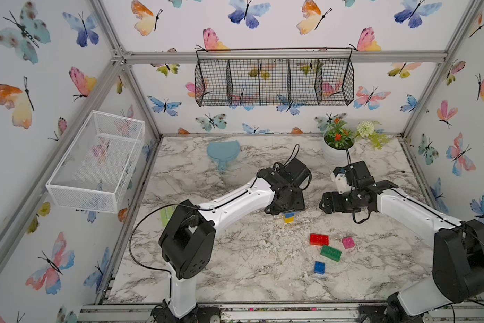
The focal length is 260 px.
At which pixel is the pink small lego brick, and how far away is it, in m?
(348, 242), 0.886 m
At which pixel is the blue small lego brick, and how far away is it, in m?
(319, 268), 0.837 m
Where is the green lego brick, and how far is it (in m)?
(333, 254), 0.864 m
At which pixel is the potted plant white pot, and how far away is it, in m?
(338, 141), 1.016 m
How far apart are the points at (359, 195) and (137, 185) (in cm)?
89.7
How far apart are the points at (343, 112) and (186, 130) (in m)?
0.744
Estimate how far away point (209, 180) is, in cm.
107.5
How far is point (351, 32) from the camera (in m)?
0.911
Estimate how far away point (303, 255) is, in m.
0.882
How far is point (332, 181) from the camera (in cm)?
86.5
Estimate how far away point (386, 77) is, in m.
1.043
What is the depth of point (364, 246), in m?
0.899
